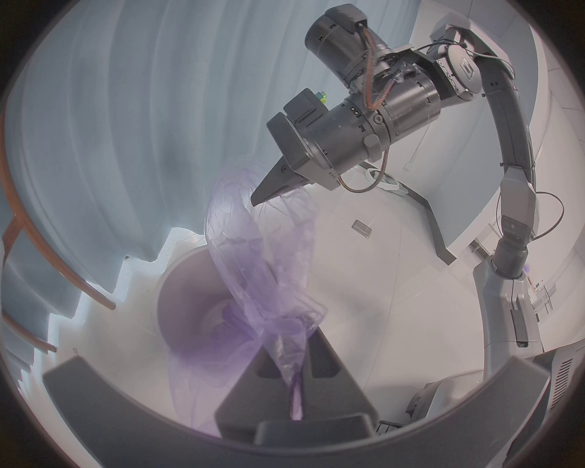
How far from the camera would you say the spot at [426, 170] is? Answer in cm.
151.0 centimeters
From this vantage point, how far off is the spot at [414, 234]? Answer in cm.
104.6 centimeters
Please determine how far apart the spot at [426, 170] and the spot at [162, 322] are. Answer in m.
2.470 meters
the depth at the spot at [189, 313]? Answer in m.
0.292 meters
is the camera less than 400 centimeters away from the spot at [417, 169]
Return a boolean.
True
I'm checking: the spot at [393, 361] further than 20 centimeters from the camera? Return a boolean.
True
